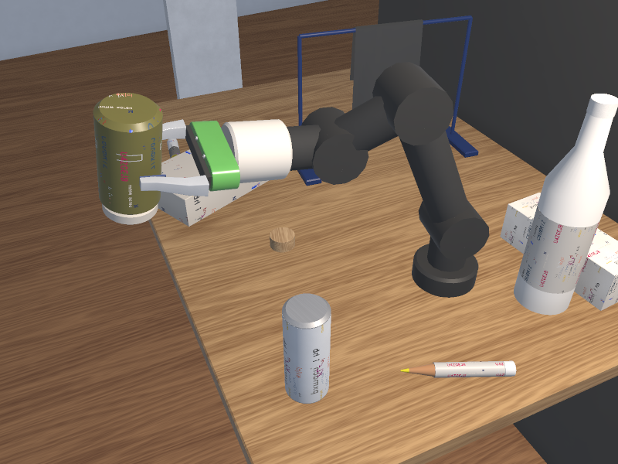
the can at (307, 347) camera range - 0.62m.
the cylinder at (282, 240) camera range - 0.90m.
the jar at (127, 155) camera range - 0.59m.
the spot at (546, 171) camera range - 1.09m.
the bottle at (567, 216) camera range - 0.71m.
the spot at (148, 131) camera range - 0.58m.
